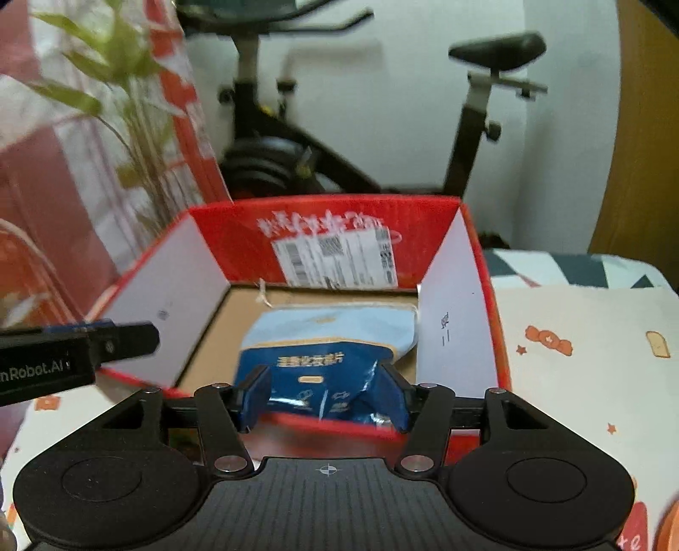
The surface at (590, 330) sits 27.2cm from the camera.
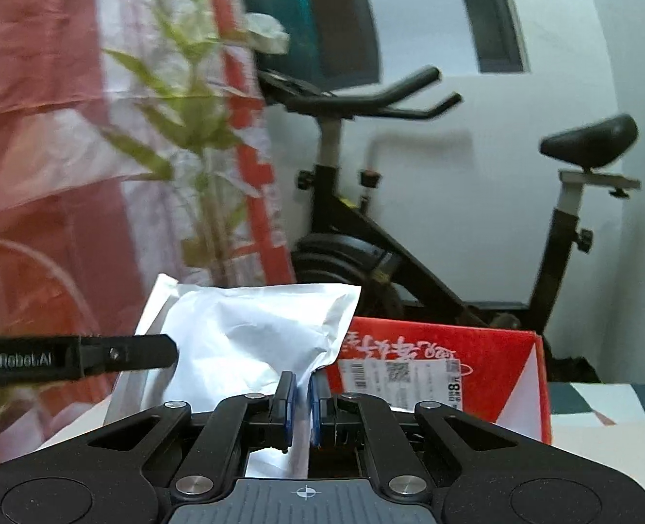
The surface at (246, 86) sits 70.4cm from the camera.
